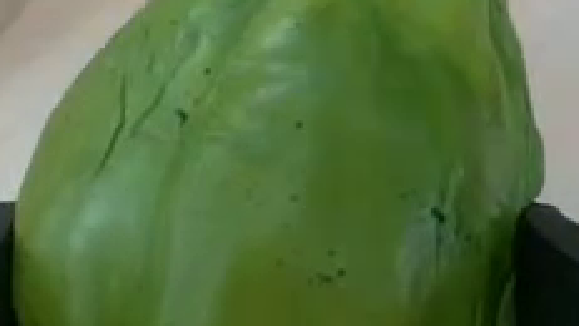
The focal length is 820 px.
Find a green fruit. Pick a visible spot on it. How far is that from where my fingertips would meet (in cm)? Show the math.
Where the fingertips would meet: pixel (268, 248), depth ≈ 11.0 cm
Green fruit: pixel (289, 171), depth ≈ 9.0 cm
Ahead = object depth - fingertip depth = 9.0 - 11.0 = -2.0 cm
Right of the fingertips ≈ 0.1 cm
Down from the fingertips ≈ -1.2 cm
Straight-line distance = sqrt(ahead^2 + right^2 + down^2) = sqrt((-2.0)^2 + 0.1^2 + (-1.2)^2) = 2.3 cm
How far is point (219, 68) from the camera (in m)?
0.095
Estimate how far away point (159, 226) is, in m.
0.089
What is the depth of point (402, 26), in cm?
9.9
